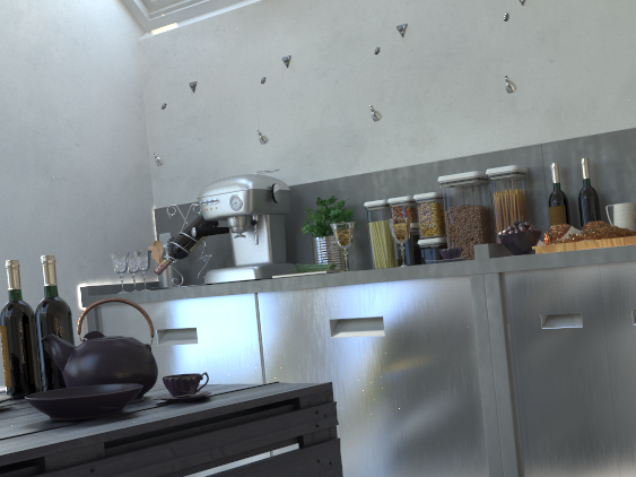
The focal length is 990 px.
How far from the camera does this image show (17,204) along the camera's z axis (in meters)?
4.37

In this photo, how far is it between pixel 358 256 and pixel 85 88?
1.59 meters

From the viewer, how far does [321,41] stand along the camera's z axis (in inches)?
177

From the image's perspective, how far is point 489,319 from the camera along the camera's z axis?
3438mm

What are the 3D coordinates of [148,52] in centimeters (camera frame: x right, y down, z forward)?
(-87, -96, 510)

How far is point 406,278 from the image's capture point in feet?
11.9

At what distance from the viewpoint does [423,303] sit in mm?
3610

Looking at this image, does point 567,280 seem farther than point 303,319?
No

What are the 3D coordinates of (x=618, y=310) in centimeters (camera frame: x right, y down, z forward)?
(94, 23, 322)

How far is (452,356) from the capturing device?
3547mm

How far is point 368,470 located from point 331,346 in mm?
491

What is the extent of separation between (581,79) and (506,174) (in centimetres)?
44

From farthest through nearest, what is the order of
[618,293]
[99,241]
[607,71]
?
1. [99,241]
2. [607,71]
3. [618,293]

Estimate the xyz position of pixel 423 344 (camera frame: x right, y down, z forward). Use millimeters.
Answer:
(372, 384, 3611)

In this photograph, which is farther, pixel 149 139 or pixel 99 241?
pixel 149 139

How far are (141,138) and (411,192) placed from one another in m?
1.58

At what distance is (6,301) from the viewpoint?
4.25m

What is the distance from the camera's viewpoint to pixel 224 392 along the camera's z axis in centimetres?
210

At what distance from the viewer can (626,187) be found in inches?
147

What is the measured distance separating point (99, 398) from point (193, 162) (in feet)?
10.6

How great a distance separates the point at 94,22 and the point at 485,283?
253 centimetres

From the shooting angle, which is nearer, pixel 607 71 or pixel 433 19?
pixel 607 71

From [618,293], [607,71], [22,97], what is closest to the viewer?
[618,293]
